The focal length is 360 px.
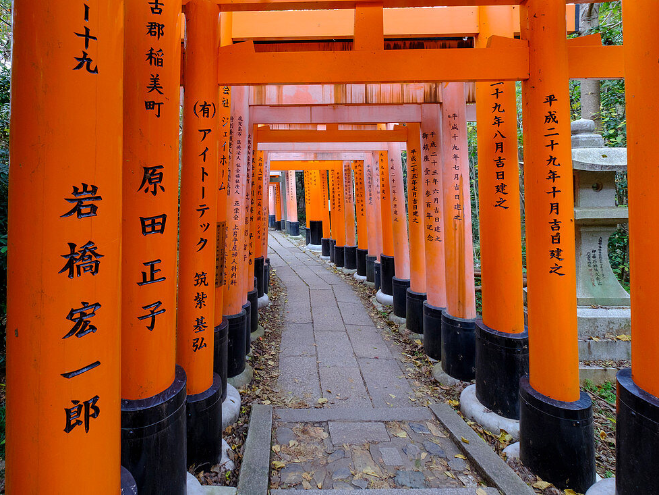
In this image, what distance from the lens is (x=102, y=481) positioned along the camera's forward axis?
1387 mm

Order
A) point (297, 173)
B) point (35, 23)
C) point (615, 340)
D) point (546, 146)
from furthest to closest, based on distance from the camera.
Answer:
1. point (297, 173)
2. point (615, 340)
3. point (546, 146)
4. point (35, 23)

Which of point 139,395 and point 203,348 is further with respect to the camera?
point 203,348

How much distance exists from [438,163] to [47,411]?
518 cm

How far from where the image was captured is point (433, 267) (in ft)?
17.6

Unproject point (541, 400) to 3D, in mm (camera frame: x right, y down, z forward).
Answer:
(1654, 1190, 2779)

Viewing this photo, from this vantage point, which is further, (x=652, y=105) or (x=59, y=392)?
(x=652, y=105)

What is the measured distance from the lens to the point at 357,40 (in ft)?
9.50

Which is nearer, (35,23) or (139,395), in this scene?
(35,23)

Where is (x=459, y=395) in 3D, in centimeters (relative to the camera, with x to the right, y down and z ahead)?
(159, 180, 435)

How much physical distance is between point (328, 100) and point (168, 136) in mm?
3484

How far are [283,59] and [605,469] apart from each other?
4651 millimetres

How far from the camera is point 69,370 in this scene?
1.29 metres

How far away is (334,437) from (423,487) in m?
0.93

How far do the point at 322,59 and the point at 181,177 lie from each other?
1.43 metres

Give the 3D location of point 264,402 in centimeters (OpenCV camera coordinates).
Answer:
(-76, 180, 422)

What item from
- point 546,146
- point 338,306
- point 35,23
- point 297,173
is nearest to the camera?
point 35,23

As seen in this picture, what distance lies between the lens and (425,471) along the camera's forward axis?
2.99 m

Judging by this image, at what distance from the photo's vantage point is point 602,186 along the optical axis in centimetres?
528

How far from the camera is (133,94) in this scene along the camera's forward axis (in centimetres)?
212

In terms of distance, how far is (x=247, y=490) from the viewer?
105 inches

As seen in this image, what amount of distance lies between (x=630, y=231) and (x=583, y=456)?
5.78ft

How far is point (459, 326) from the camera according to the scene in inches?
178
